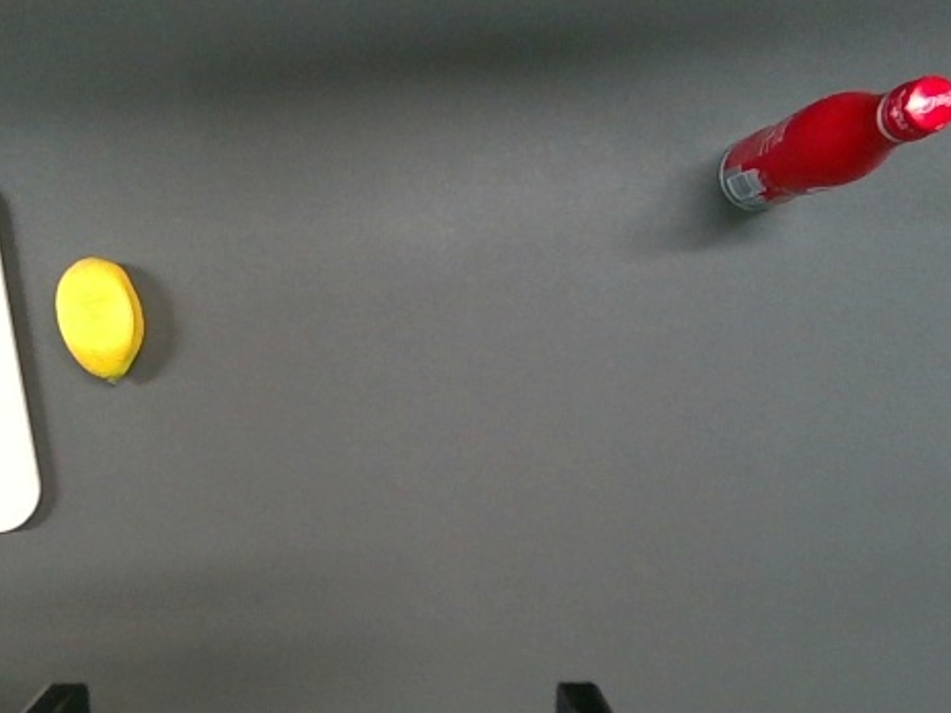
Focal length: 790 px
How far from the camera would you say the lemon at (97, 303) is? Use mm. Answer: Approximately 547 millimetres.
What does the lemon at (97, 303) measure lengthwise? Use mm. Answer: Looks like 80 millimetres.
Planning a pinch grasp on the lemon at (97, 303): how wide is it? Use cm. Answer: Best guess: 5.7 centimetres.
